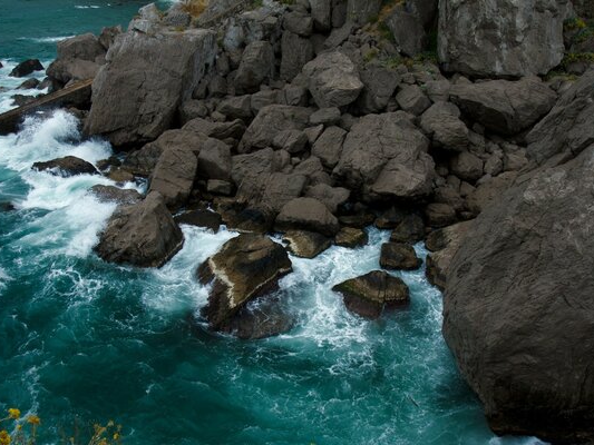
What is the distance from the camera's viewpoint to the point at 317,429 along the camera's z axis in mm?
15652

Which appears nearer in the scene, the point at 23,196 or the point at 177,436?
the point at 177,436

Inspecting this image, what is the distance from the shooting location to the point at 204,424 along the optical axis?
15.9 metres

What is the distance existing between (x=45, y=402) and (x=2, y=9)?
6567cm

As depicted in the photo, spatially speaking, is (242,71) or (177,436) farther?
(242,71)

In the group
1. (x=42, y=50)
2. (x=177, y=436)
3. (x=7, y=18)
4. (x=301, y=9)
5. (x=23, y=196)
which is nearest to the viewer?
(x=177, y=436)

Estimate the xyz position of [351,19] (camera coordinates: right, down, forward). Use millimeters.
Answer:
(3016, -11233, 32601)

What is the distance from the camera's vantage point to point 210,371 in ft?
57.5

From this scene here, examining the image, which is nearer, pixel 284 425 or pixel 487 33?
pixel 284 425

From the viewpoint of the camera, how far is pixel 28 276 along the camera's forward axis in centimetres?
2147

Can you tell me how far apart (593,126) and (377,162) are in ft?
31.7

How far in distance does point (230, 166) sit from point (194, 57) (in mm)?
8560

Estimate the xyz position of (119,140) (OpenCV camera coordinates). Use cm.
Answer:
(-908, -420, 3034)

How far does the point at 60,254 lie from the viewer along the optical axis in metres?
22.6

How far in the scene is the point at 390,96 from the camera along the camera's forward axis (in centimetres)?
2773

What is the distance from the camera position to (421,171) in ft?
75.5

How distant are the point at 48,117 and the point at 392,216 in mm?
20697

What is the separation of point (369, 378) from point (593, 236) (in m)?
7.31

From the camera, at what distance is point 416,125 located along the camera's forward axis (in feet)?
85.8

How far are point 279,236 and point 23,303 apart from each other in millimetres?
9407

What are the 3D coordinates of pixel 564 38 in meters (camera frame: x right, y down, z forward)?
(13.14, -9.06, 28.92)

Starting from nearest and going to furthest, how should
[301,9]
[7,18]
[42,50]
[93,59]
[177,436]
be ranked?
[177,436] → [301,9] → [93,59] → [42,50] → [7,18]

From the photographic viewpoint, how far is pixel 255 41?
1289 inches
